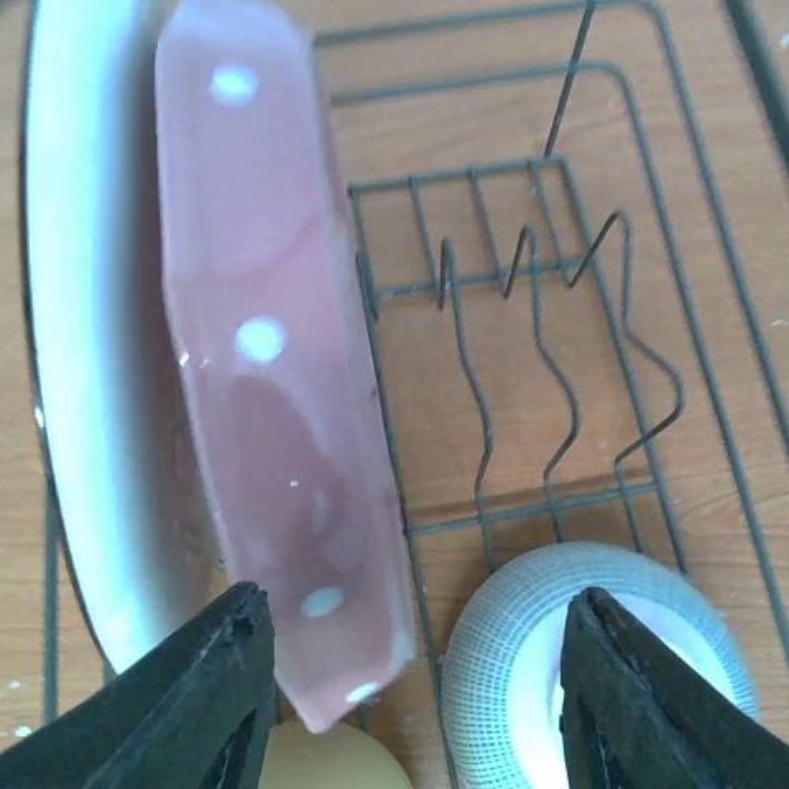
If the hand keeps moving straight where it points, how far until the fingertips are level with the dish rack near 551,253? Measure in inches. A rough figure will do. 9 inches
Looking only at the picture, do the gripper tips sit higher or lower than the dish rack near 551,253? lower
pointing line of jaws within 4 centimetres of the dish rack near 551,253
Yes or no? no
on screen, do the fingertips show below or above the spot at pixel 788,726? above
